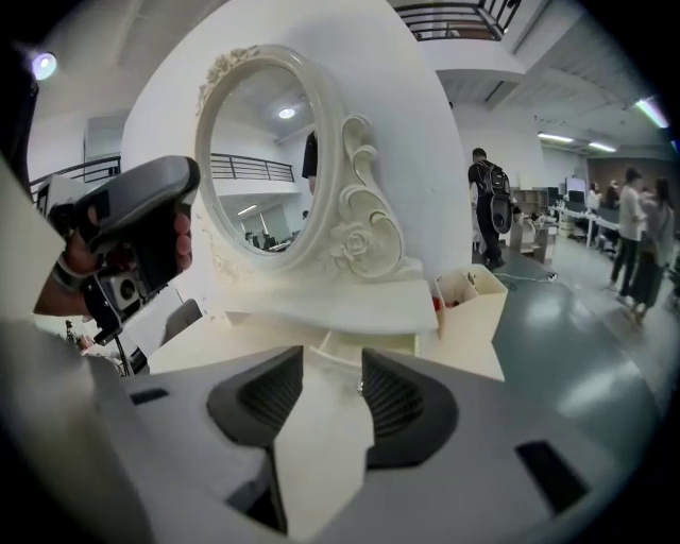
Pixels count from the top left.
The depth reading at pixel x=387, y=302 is 10.3 in.
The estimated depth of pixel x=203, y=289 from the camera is 30.0 in.
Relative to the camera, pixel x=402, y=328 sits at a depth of 8.0 in.
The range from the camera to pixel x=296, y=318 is 11.5 in.
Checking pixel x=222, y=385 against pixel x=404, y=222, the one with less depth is pixel x=222, y=385.
